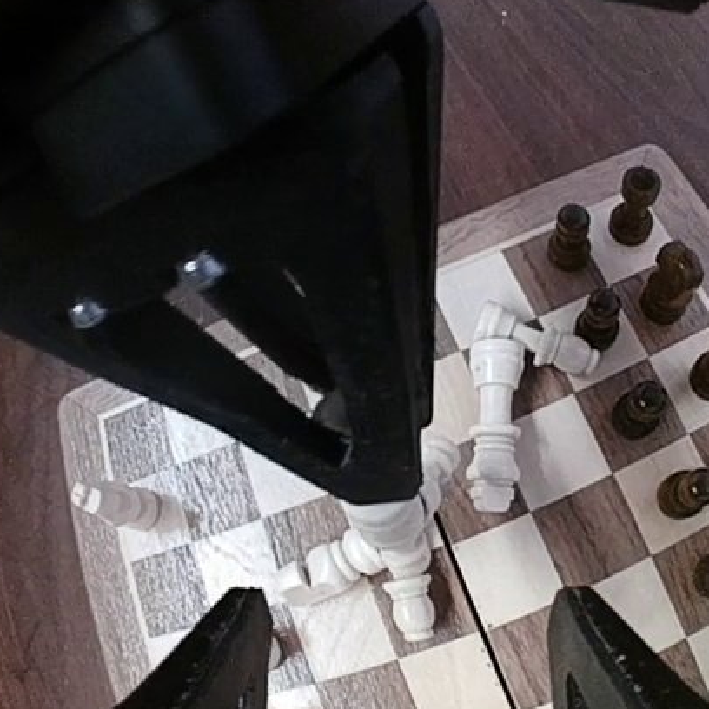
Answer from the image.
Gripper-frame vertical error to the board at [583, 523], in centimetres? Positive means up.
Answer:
-4.7
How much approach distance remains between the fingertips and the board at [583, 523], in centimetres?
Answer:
7.0
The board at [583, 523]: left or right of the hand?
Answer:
right
